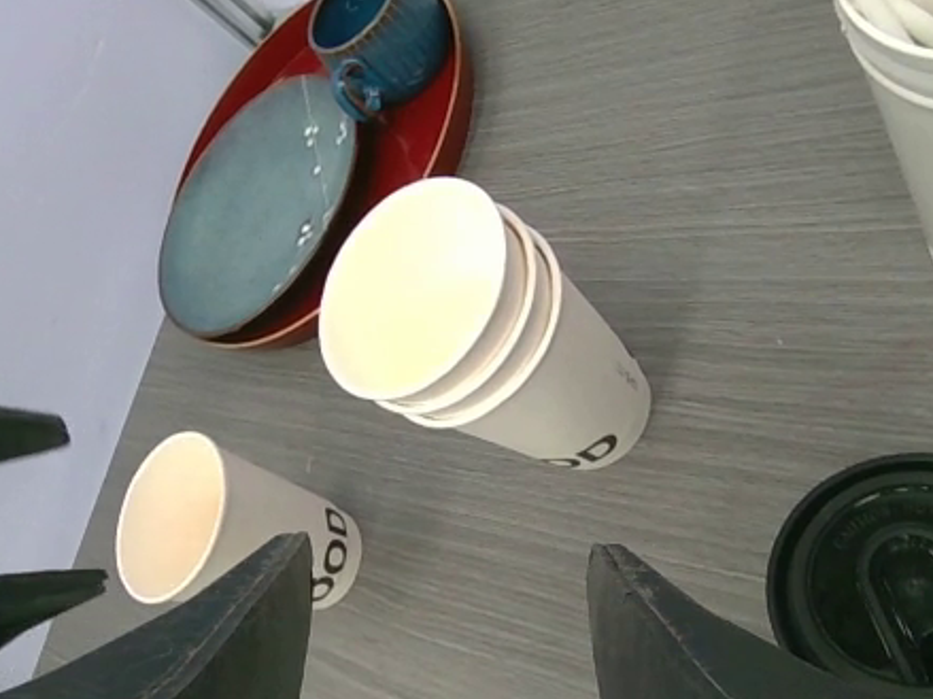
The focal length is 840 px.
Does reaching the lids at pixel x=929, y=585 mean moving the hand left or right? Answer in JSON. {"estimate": "right"}
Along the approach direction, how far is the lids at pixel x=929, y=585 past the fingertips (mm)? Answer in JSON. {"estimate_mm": 49}
